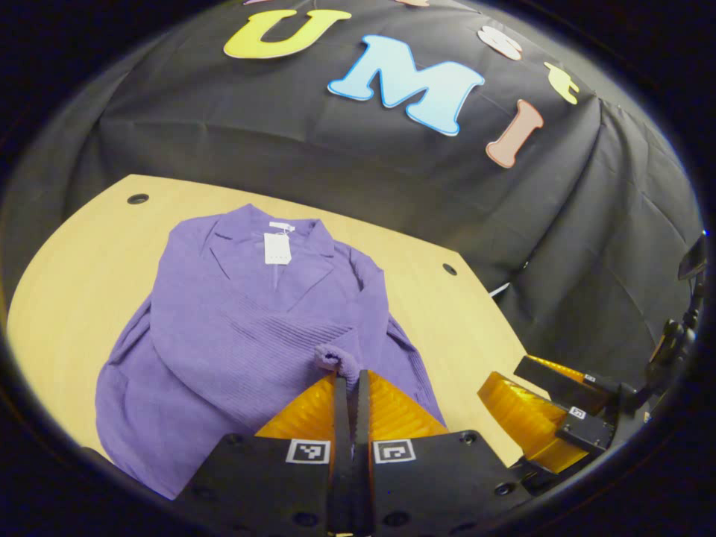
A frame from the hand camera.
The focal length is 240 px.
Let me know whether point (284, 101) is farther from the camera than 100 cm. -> no
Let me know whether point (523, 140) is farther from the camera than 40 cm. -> yes
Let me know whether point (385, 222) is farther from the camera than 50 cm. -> yes
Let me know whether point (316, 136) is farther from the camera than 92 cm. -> no
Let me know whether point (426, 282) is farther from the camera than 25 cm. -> yes
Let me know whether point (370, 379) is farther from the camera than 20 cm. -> no
